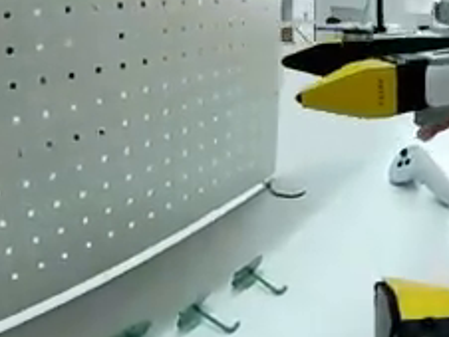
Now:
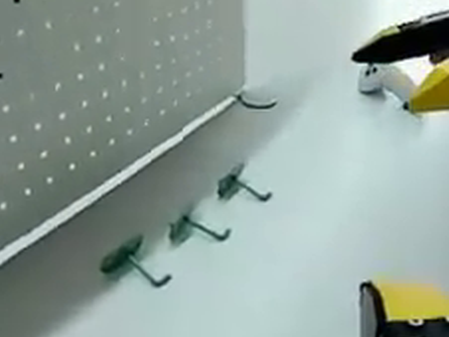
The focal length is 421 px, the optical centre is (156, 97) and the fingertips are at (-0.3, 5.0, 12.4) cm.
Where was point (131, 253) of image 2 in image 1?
out of view
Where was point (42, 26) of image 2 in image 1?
[67, 107]
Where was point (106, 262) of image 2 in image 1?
out of view
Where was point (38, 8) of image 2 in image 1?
[64, 90]
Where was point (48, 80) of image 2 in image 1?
[70, 160]
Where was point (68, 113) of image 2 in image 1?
[89, 193]
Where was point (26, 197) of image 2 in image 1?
[39, 270]
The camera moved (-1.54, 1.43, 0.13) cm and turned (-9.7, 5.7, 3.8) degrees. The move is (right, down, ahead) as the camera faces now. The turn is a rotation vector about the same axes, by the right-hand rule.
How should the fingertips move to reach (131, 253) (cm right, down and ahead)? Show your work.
In image 1: out of view, so can't triangulate
Estimated depth ≈ 32.5 cm
Right of the camera ≈ -2.0 cm
Down from the camera ≈ 12.7 cm
From the fingertips = (right, down, depth) - fingertips = (-2.0, 12.7, 32.5) - (-0.3, 5.0, 12.4) = (-1.7, 7.7, 20.1) cm
Between the fingers? no
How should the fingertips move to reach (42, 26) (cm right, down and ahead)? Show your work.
In image 1: (67, 107)
Lens distortion: too large to triangulate
Estimated depth ≈ 31.5 cm
Right of the camera ≈ -8.8 cm
Down from the camera ≈ -5.5 cm
From the fingertips = (right, down, depth) - fingertips = (-8.8, -5.5, 31.5) - (-0.3, 5.0, 12.4) = (-8.5, -10.5, 19.1) cm
Between the fingers? no
